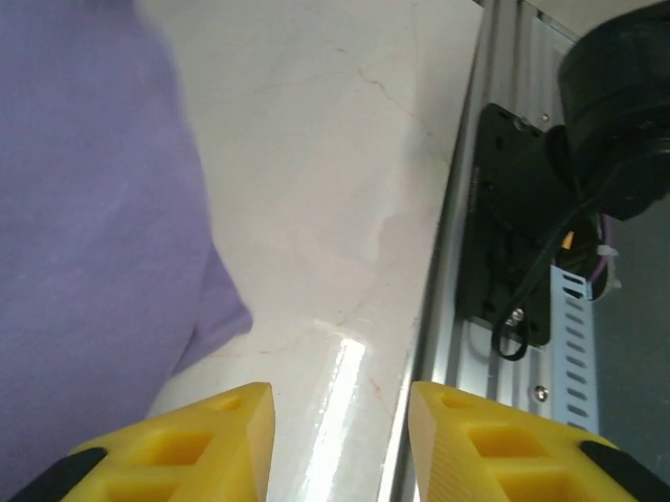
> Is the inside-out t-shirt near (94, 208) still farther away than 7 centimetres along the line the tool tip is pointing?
Yes.
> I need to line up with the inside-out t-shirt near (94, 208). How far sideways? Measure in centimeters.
Left by 11.9 centimetres.
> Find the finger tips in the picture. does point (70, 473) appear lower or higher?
Lower.
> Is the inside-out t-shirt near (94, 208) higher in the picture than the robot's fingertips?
Yes.
